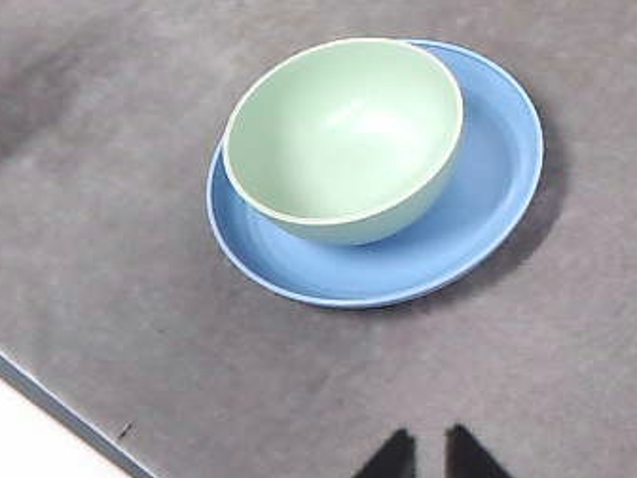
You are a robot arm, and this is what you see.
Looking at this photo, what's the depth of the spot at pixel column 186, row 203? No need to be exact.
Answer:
approximately 0.55 m
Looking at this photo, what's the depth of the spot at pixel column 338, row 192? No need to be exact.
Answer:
approximately 0.52 m
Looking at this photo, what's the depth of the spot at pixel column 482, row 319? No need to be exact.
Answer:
approximately 0.45 m
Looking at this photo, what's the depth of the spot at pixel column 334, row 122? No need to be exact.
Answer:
approximately 0.53 m
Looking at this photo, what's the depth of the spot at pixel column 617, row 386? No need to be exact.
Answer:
approximately 0.41 m
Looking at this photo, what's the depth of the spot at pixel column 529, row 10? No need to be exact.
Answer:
approximately 0.58 m
